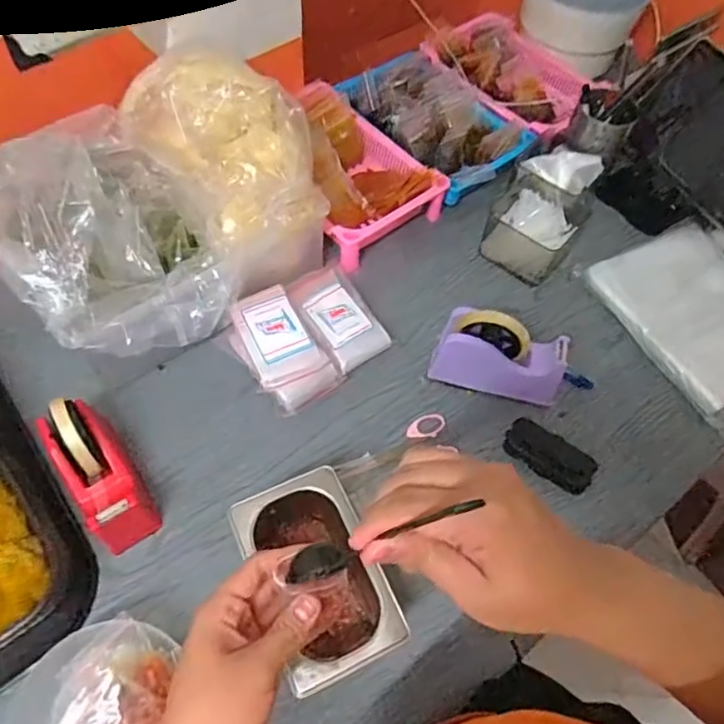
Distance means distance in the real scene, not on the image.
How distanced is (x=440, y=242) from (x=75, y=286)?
1.719 ft

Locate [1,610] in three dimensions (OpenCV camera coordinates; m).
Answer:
(-0.346, 0.238, 0.562)

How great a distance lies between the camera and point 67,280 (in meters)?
0.598

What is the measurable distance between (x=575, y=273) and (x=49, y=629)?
2.571 ft

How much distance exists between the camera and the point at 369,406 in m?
0.724

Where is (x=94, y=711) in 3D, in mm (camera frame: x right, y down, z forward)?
(-225, 295, 493)

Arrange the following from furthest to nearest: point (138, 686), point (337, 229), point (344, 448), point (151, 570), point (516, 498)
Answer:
1. point (337, 229)
2. point (344, 448)
3. point (151, 570)
4. point (138, 686)
5. point (516, 498)

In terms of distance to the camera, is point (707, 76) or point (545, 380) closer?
point (545, 380)

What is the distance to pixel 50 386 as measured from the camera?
0.742 m

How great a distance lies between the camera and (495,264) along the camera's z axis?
85.3cm

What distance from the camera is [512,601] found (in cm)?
30.4

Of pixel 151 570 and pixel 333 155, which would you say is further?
pixel 333 155

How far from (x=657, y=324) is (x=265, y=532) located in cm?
59.1

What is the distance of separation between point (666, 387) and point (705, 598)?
47.5 cm

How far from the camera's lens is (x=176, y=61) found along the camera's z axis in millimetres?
718

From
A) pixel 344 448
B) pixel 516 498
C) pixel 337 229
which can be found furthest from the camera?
pixel 337 229

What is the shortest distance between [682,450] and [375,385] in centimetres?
40.3

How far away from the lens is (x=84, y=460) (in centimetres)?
59.1

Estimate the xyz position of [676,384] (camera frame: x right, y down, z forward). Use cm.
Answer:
(40.6, 2.8, 75.4)

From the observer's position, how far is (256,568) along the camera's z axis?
41.8 cm

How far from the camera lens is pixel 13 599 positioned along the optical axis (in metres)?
0.569

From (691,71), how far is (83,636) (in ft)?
3.450
